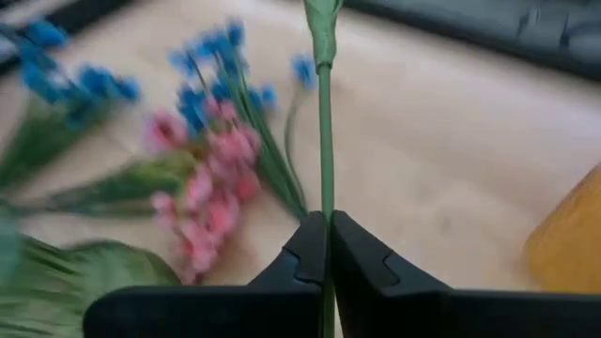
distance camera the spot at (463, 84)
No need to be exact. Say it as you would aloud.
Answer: Eleven inches
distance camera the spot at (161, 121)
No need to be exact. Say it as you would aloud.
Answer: Ten inches
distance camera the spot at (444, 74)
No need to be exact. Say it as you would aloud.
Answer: Twelve inches
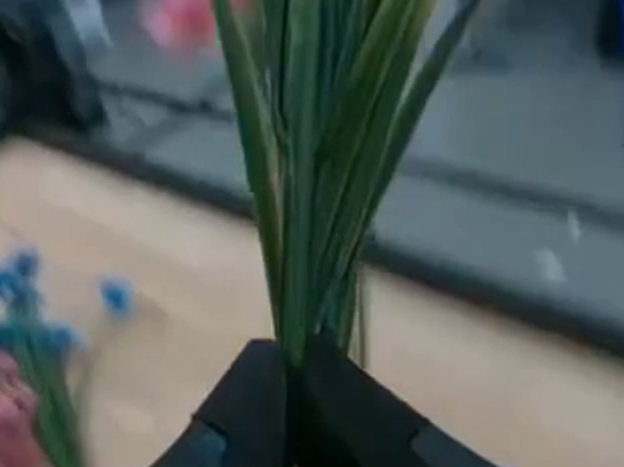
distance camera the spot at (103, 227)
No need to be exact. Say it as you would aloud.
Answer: Twenty-three inches
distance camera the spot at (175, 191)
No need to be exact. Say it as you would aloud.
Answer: Twenty-four inches
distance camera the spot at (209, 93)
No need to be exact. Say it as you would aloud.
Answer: One hundred inches
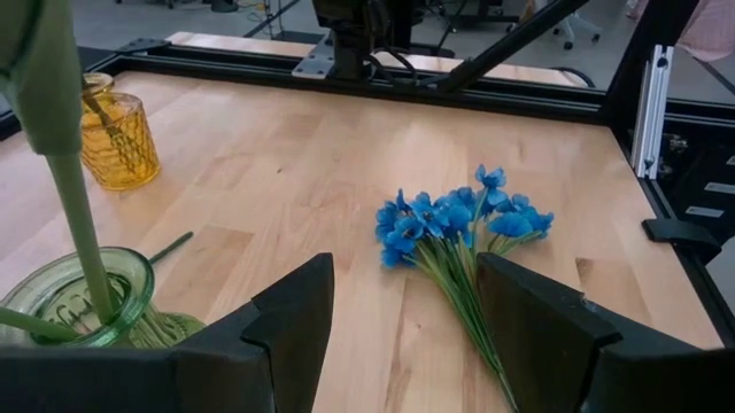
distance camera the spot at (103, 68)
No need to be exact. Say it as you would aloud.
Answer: Twenty-two inches
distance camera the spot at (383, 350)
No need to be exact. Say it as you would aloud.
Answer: Ten inches
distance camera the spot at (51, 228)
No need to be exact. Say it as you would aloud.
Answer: Thirteen inches
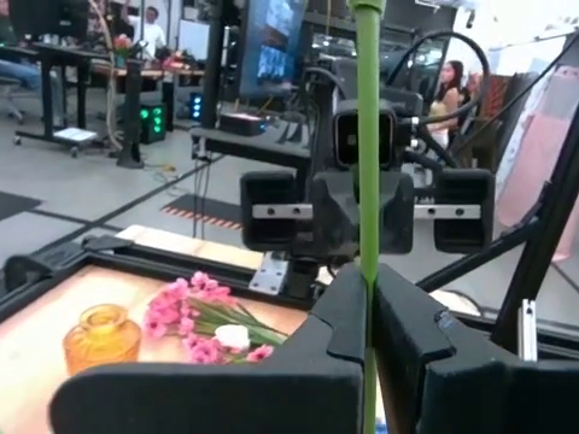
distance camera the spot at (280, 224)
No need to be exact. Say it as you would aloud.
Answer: Twelve inches
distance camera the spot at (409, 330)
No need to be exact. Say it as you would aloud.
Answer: Three inches
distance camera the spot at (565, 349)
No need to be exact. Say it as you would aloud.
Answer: Twenty-five inches
